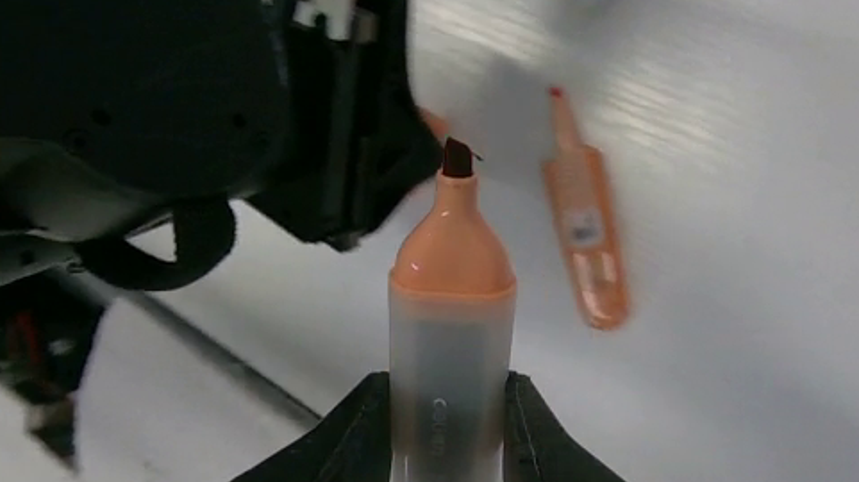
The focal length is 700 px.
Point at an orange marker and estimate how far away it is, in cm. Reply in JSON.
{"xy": [575, 179], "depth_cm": 31.8}
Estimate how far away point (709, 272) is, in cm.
31.0
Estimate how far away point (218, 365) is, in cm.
42.7
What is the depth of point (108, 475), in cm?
48.2
